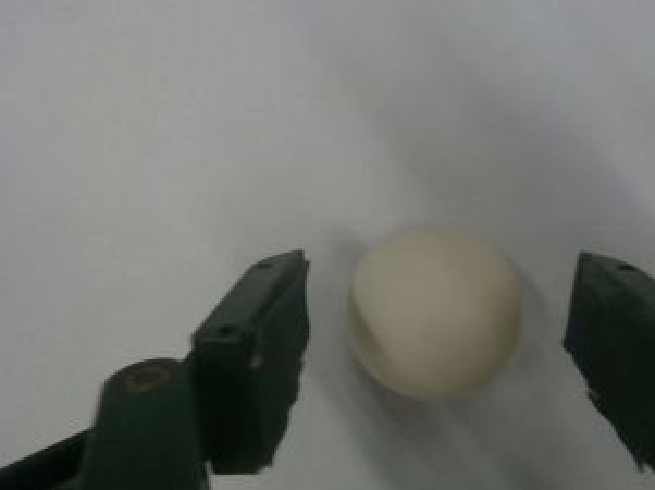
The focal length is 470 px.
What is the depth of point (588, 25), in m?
0.141
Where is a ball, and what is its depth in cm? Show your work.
Pixel: (434, 301)
Opposite edges: (349, 313), (521, 313)
Size in the image = 521 - 349 = 172 px
Physical size ≈ 3.6 cm
Distance from the camera = focal length * physical size / size in the image = 470 * 3.6 / 172 = 9.8 cm
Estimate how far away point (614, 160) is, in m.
0.136
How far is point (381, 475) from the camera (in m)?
0.125
